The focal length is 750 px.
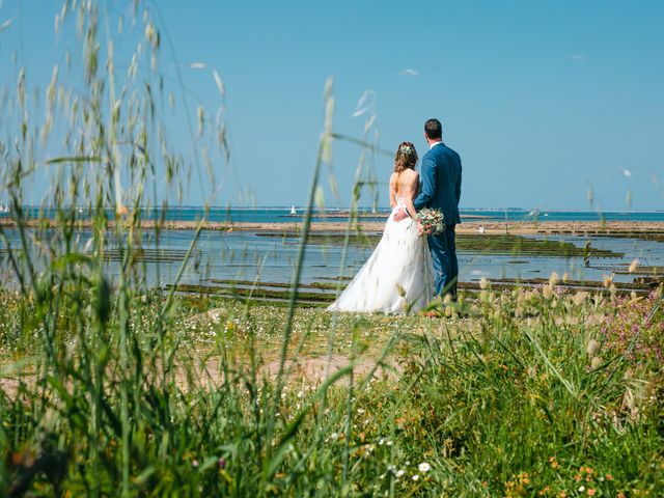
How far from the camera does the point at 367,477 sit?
2973 millimetres

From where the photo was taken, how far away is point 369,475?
301cm

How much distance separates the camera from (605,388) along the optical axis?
10.8 feet

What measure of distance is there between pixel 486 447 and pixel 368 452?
65cm

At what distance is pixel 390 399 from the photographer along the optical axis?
343 cm

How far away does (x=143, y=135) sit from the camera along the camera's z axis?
7.16 ft

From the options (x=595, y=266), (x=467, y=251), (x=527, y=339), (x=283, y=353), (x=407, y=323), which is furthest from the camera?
(x=467, y=251)

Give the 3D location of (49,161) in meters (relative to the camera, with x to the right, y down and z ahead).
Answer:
(-0.63, -0.20, 1.68)

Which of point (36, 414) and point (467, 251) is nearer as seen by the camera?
point (36, 414)

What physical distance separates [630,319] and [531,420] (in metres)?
1.90

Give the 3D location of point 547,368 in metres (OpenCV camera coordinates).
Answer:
(0.96, 0.53, 3.33)

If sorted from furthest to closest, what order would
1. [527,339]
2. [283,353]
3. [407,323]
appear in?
[407,323]
[527,339]
[283,353]

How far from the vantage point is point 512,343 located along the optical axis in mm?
4172

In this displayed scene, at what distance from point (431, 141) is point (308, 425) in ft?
22.1

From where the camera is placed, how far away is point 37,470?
4.61ft

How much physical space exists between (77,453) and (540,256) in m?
20.9

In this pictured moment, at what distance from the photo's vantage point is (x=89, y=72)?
201cm

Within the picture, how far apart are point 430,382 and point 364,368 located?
1.65 metres

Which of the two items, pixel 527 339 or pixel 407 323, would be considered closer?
pixel 527 339

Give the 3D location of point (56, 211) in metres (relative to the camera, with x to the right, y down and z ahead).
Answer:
(-0.69, -0.09, 1.86)

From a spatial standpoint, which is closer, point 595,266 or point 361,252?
point 361,252

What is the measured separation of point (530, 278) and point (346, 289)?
5012 millimetres

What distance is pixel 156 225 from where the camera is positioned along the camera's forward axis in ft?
6.42
